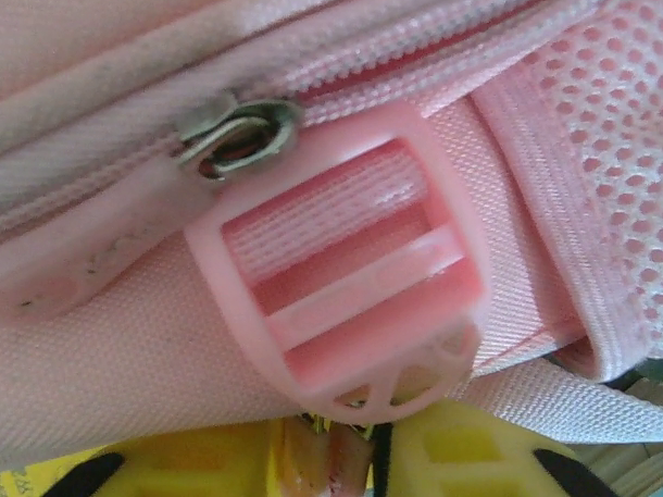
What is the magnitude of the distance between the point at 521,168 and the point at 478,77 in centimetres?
1.7

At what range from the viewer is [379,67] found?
0.060m

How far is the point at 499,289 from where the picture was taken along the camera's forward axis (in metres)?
0.076

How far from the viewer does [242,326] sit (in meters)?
0.060

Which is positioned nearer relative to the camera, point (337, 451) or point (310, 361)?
point (310, 361)

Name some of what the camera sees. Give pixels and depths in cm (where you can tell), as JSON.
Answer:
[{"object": "metal zip slider", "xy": [234, 131]}, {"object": "pink strap buckle", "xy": [348, 277], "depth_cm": 6.2}]

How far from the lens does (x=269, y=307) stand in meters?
0.062

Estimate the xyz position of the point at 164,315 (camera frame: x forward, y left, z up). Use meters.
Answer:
(0.064, 0.025, -0.010)

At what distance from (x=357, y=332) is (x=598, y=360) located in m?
0.049

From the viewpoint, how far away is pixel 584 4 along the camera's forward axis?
2.50 inches

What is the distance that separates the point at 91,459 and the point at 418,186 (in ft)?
0.206

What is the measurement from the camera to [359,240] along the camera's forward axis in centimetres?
6.3

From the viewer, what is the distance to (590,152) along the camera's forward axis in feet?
0.236

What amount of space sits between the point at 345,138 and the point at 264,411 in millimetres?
43

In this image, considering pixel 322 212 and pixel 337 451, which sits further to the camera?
pixel 337 451

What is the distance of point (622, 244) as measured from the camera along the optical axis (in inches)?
2.90

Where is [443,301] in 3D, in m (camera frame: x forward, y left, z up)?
(0.063, -0.016, -0.008)
